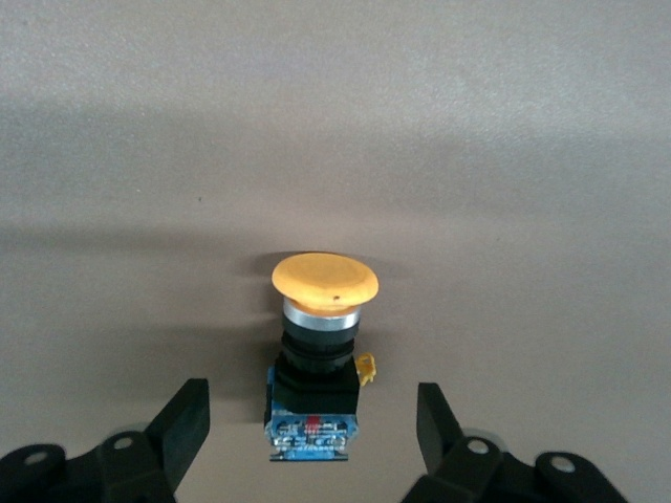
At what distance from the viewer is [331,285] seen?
0.14 metres

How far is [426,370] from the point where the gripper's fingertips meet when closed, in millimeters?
57

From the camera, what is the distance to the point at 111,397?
0.571 ft

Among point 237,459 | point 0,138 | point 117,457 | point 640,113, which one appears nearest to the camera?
point 117,457

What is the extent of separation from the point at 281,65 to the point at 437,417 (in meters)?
0.13

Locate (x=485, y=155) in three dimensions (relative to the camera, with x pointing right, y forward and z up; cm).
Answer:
(5.8, 16.1, 4.0)

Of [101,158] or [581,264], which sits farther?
[581,264]

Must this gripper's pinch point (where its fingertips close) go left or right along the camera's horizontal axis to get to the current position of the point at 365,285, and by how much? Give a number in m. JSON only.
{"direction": "right", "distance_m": 0.019}

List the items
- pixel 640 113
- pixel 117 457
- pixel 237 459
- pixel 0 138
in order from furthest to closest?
1. pixel 237 459
2. pixel 640 113
3. pixel 0 138
4. pixel 117 457

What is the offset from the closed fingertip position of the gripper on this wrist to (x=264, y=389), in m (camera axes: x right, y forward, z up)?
(-0.023, 0.017, 0.003)

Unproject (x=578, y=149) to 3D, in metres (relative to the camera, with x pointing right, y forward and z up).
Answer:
(0.098, 0.164, 0.044)

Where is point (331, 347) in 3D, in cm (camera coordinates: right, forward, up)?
(-0.2, 14.5, -3.3)

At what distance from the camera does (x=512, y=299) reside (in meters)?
0.18

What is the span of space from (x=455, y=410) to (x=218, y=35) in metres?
0.19

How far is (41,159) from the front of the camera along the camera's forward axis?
14.3 centimetres

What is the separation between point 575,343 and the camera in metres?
0.19

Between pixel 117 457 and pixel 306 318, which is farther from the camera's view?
pixel 306 318

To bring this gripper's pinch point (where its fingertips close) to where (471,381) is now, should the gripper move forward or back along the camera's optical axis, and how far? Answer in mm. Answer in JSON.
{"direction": "forward", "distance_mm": 28}

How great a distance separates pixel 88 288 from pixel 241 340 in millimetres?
63

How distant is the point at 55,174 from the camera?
0.14 metres

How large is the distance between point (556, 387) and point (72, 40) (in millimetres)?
248

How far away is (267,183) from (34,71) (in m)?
0.08

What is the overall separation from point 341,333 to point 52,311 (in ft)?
0.38

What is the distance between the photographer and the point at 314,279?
139mm

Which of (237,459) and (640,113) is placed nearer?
(640,113)

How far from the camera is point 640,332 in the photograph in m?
0.20

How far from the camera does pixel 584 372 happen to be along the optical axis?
19.9 cm
